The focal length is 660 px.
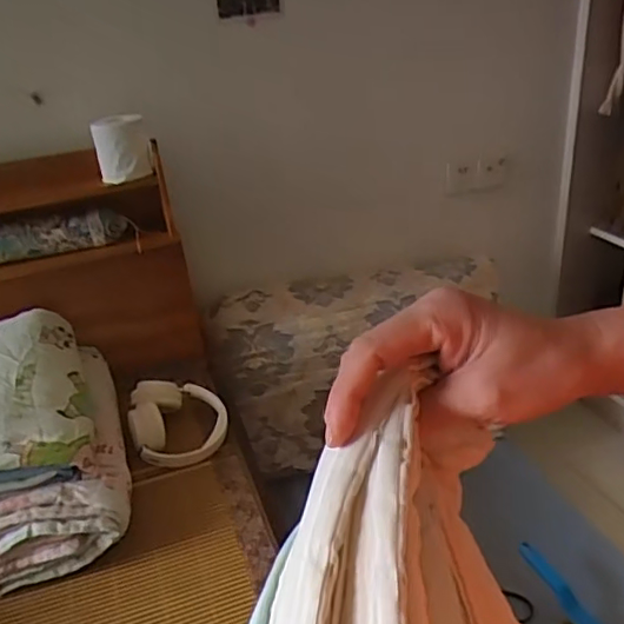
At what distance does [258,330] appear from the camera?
4.652ft

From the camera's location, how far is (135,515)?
3.242ft

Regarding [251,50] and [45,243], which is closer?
[45,243]

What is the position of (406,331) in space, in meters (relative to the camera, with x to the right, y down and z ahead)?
(0.041, 0.008, 0.287)

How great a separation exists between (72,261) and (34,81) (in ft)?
2.358

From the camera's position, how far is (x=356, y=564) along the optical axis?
0.901 feet

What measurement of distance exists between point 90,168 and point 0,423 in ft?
1.704

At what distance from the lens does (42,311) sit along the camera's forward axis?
115.8 cm

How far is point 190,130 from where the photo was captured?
1865 mm

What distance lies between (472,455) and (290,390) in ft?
3.711

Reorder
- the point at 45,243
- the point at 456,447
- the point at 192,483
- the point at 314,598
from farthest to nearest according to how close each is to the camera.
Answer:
the point at 45,243
the point at 192,483
the point at 456,447
the point at 314,598

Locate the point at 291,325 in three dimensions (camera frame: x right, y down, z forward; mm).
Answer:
(-45, 29, 1428)

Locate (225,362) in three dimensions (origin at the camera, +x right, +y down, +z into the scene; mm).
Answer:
(-186, 107, 1416)

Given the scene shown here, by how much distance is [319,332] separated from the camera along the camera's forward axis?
4.720ft

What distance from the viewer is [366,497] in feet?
0.900

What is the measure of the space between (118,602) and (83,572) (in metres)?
0.071

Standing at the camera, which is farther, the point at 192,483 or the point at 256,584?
the point at 192,483

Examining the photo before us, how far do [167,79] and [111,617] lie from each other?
4.375ft

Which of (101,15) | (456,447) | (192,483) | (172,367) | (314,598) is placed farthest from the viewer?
(101,15)

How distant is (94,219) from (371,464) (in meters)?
1.081

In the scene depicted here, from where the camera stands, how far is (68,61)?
168.7 centimetres

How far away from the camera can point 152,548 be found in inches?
37.30

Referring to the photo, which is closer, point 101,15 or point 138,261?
point 138,261
